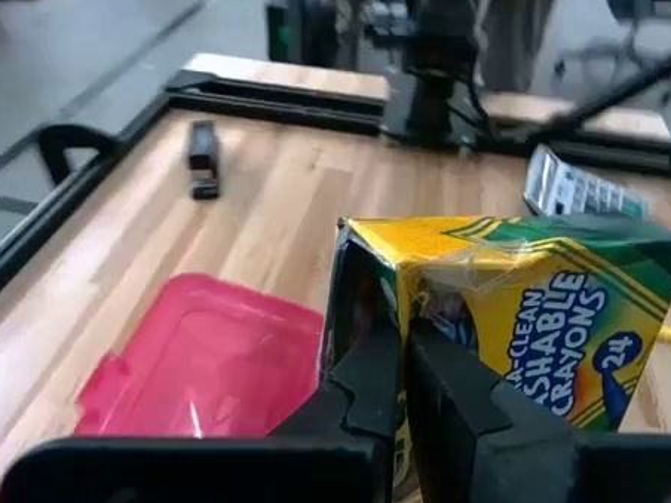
Query: Depth of the yellow-green crayon box at (x=536, y=322) from the viewer?
Result: 4.5 inches.
Query: How far from the camera would you say the spot at (x=215, y=117) is?
Result: 27.3 inches.
Query: which of the spot at (x=33, y=17) and the spot at (x=391, y=428) does the camera see from farther away
Result: The spot at (x=33, y=17).
Query: Please report the distance between the lens and the spot at (x=257, y=355).
Result: 16.3 inches.
Query: I want the one farther from the camera, the spot at (x=435, y=112) or the spot at (x=119, y=43).
Result: The spot at (x=119, y=43).
